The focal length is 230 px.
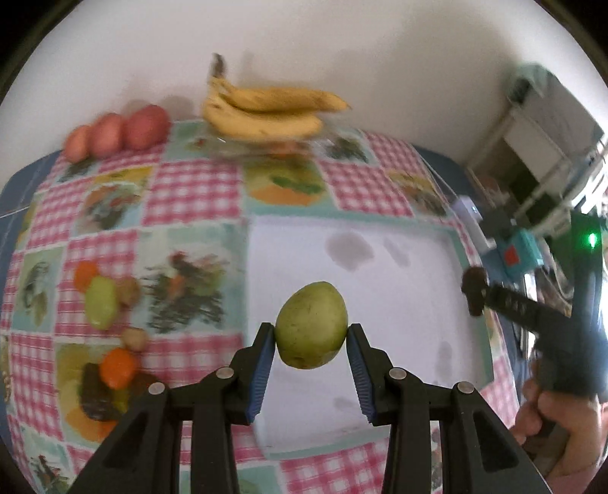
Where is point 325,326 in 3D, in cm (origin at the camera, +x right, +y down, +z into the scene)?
(0.8, 2.7, 10.4)

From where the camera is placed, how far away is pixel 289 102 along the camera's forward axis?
26.9 centimetres

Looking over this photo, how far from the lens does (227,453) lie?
0.137 ft

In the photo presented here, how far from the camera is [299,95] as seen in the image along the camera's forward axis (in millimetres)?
264

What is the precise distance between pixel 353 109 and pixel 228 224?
357 millimetres

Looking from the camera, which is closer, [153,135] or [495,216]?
[153,135]

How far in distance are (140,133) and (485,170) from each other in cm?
84.7

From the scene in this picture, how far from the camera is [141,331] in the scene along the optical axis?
167 millimetres

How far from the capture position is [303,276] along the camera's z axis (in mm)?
242

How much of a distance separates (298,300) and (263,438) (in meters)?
0.147

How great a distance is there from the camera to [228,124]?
236 millimetres

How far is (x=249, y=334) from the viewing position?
190 millimetres

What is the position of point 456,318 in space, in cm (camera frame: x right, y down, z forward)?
(20.5, 7.1, 27.1)

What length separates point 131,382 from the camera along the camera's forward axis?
13.6 centimetres

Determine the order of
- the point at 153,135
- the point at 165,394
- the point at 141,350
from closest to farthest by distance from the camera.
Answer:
1. the point at 165,394
2. the point at 141,350
3. the point at 153,135

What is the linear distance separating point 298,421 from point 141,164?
0.393m

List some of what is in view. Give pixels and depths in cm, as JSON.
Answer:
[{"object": "white tray", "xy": [399, 266], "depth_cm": 28.0}]

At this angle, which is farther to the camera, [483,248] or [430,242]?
[483,248]
